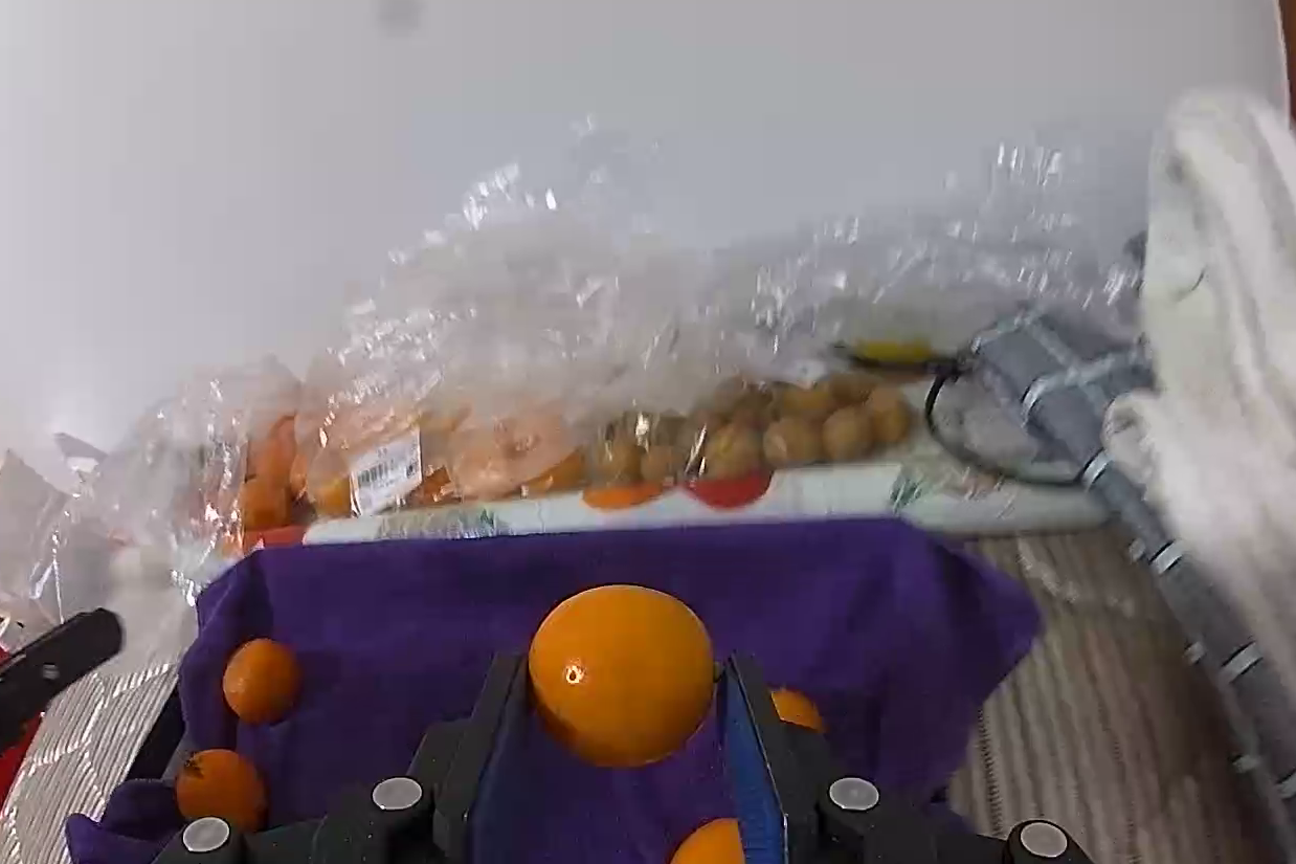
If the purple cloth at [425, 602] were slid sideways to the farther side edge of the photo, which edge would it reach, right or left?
right
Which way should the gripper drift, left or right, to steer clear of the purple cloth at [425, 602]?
right
